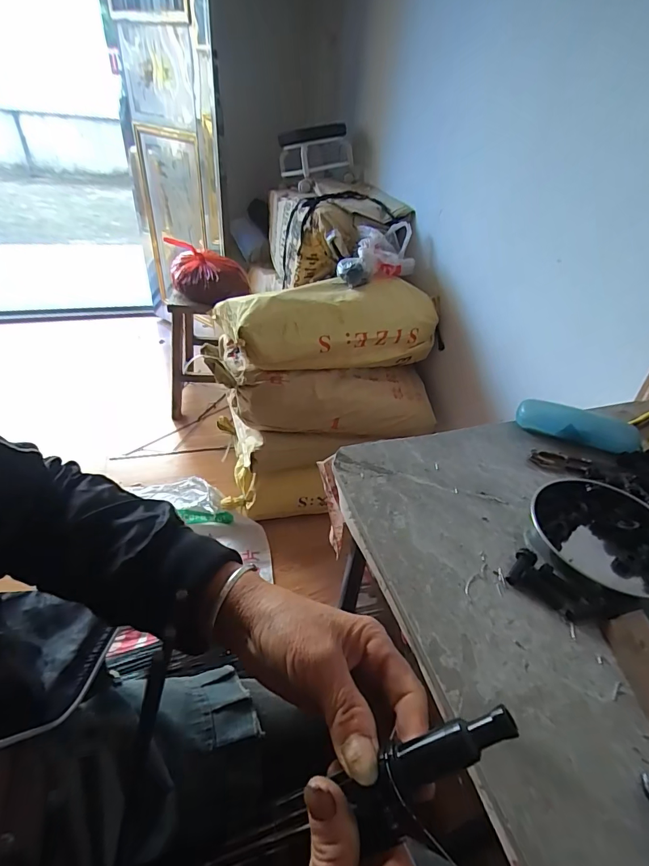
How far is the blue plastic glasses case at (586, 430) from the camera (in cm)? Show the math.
Endpoints: (516, 410), (641, 442)
Actual size ≈ 17.4 cm
Size in pixels = √((641 - 516)² + (442 - 410)²) = 129 px
Focal length ≈ 410 px
Distance from the camera = focal length × actual size / size in pixels = 410 × 17.4 / 129 = 55.3 cm
